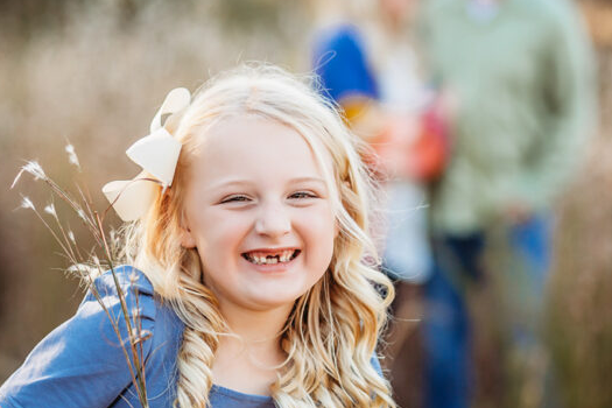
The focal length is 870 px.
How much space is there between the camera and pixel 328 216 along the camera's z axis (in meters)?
1.29

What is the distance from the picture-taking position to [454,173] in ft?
11.2

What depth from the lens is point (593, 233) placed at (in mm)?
3420

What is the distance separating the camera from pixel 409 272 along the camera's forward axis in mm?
3193

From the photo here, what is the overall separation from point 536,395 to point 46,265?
72.1 inches

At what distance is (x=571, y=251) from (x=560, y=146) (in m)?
0.42

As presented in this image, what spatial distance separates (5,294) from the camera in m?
3.77

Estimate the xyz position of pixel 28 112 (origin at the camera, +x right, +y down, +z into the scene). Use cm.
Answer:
(-130, -43, 409)

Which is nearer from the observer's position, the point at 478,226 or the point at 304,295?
the point at 304,295

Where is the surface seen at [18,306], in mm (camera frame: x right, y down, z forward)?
(-1164, 412, 3515)

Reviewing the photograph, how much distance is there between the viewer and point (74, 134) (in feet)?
12.0

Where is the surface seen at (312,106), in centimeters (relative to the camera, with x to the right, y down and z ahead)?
(1, -15, 134)

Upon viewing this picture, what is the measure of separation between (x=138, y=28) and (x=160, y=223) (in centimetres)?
359

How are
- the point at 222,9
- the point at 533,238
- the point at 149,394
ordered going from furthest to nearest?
the point at 222,9
the point at 533,238
the point at 149,394

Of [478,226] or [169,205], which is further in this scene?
[478,226]

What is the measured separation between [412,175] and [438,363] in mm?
746

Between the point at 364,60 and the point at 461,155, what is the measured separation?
2.06 ft

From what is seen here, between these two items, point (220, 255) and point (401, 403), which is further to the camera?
point (401, 403)

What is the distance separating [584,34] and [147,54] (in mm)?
2108

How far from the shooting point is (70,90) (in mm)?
3926

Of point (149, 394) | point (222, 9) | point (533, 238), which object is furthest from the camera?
point (222, 9)

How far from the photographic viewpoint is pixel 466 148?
3410 millimetres

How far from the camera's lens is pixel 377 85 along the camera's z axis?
10.2 feet
